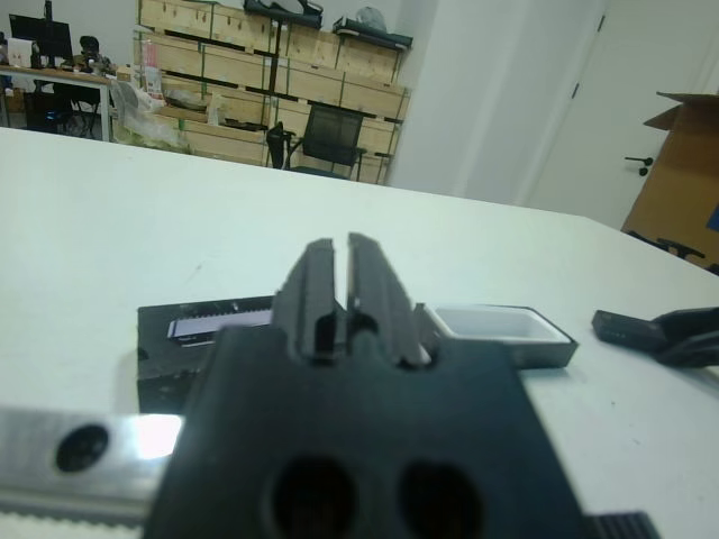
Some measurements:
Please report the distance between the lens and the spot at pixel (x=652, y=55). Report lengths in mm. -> 1749 mm
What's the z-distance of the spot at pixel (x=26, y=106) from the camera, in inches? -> 86 in
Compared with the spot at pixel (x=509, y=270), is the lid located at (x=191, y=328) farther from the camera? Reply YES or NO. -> NO
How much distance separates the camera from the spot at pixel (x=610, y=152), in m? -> 1.95 m
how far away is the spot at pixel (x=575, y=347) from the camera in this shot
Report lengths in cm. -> 23 cm
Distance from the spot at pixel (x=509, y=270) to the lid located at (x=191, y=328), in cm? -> 38 cm
